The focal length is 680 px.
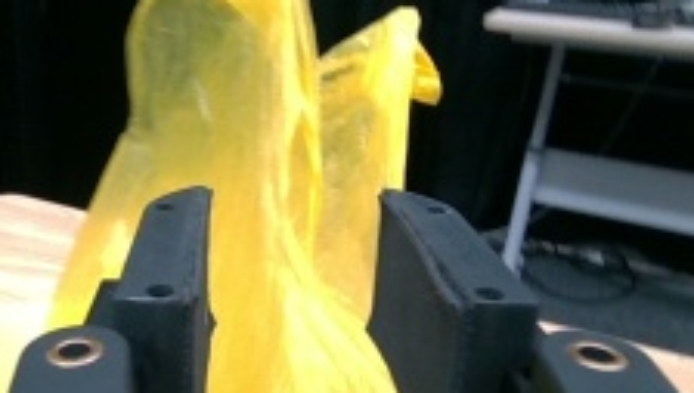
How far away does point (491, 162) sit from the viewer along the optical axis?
2029mm

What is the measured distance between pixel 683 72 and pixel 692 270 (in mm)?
591

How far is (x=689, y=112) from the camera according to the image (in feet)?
6.088

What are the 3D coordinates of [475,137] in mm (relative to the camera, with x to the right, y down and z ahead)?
(361, -171, 2041)

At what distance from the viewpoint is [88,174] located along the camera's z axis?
1539 mm

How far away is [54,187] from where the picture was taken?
1551 mm

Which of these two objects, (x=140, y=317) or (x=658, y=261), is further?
(x=658, y=261)

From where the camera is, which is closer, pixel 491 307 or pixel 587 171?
pixel 491 307

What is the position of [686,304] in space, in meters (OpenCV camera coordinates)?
(0.883, 0.288, 1.950)

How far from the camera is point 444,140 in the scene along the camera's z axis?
2097 mm

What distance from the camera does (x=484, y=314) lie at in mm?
79

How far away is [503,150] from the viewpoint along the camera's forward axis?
2004mm

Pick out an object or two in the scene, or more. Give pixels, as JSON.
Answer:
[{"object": "yellow bag", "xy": [230, 137]}]

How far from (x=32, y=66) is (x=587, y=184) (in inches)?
54.70

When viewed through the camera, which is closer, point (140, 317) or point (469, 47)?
point (140, 317)

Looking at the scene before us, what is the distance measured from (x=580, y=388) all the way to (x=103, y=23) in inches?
58.47

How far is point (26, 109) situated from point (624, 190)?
4.802 feet

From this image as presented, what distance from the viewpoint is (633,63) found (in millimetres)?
1865
